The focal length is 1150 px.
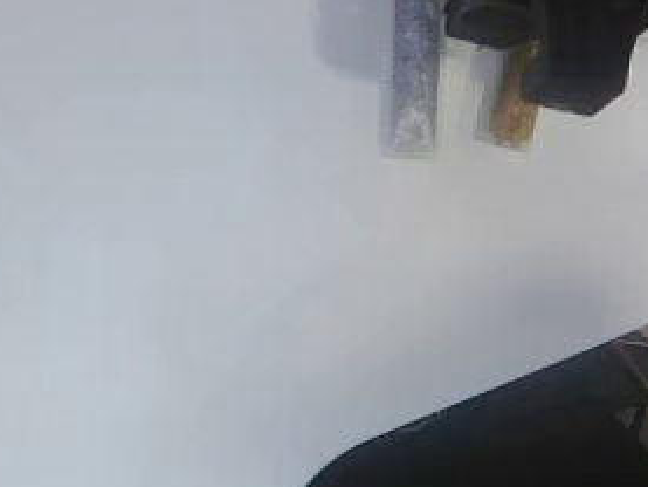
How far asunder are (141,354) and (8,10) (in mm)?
107

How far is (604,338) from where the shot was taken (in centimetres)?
37.9

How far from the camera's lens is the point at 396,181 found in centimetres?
36.6

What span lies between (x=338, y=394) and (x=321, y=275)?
38mm

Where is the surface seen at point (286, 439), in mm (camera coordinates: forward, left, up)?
(357, 12, -61)

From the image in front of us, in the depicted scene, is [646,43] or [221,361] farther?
[646,43]

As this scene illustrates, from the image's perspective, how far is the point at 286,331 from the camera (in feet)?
1.174

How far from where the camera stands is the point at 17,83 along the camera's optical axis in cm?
34.4

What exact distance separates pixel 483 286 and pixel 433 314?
19 mm

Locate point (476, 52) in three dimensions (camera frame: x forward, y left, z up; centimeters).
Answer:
(37.1, -4.9, 6.1)

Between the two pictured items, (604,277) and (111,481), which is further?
(604,277)

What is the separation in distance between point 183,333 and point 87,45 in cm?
9.0

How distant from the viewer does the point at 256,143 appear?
0.357m

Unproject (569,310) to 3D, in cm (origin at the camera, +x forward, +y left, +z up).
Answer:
(37.7, -8.1, -2.2)

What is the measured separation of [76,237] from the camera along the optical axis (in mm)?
346

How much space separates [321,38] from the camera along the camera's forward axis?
362 millimetres

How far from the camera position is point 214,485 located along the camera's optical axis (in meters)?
0.352

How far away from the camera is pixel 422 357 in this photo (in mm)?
366
